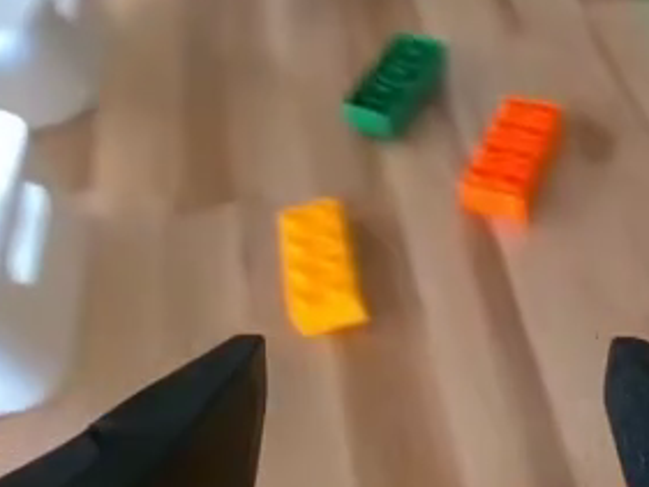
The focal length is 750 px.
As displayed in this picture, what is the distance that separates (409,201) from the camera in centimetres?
38.7

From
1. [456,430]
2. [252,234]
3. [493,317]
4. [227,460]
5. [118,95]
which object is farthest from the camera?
[118,95]

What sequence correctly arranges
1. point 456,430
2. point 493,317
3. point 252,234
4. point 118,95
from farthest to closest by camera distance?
point 118,95, point 252,234, point 493,317, point 456,430

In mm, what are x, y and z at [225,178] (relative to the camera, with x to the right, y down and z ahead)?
(-56, -37, 436)

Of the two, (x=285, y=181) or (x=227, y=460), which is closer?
(x=227, y=460)

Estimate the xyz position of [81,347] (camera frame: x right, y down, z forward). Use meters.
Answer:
(-0.123, 0.053, 0.393)

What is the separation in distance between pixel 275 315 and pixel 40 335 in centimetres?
11.1

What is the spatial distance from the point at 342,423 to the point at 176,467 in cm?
26.2

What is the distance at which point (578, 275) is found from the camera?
1.092 feet

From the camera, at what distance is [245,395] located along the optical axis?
9.1 centimetres

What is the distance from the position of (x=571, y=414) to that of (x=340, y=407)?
98mm

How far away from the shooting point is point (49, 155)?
1.616ft

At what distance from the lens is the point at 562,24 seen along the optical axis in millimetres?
433

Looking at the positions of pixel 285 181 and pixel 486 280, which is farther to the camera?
pixel 285 181

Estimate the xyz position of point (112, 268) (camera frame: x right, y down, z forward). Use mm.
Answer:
(-115, 14, 420)

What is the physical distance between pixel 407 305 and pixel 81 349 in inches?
6.70

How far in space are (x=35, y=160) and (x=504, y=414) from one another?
0.859ft

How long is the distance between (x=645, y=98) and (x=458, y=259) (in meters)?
0.137

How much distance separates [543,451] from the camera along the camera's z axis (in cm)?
29.2

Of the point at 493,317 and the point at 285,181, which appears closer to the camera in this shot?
the point at 493,317

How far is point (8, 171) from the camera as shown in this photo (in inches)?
14.21

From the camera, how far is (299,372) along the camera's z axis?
0.346 meters

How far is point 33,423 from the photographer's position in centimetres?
37.5
